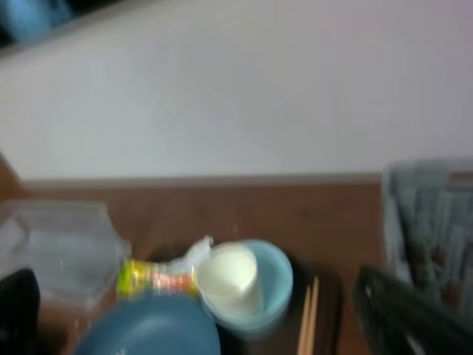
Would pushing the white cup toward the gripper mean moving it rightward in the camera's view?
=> no
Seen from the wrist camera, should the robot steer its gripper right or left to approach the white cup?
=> right
